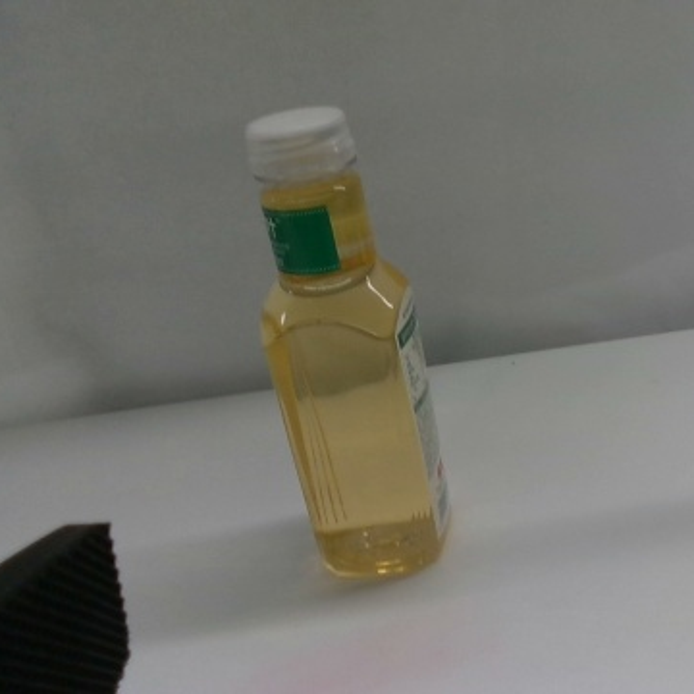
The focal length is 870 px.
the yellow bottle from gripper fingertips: 229 millimeters.
